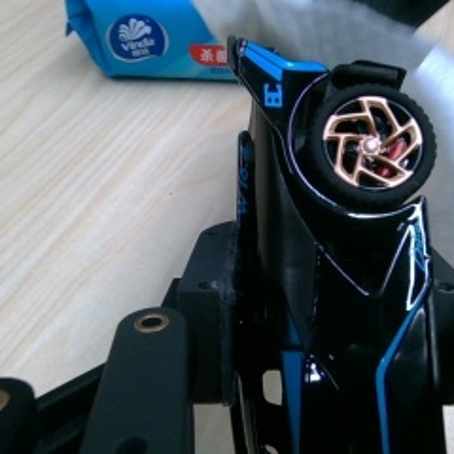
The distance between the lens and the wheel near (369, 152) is 0.074 m.
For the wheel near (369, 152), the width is 0.022 m.
